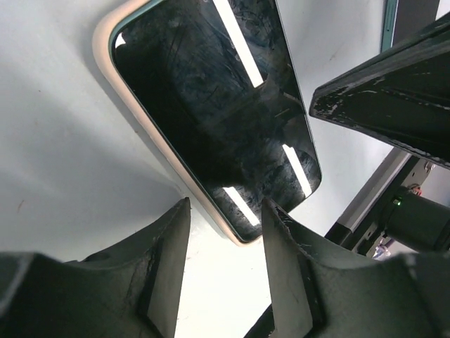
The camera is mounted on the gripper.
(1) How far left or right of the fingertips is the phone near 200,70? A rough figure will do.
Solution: left: 0.01 m
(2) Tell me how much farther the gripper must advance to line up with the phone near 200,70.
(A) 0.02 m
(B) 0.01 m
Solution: (A)
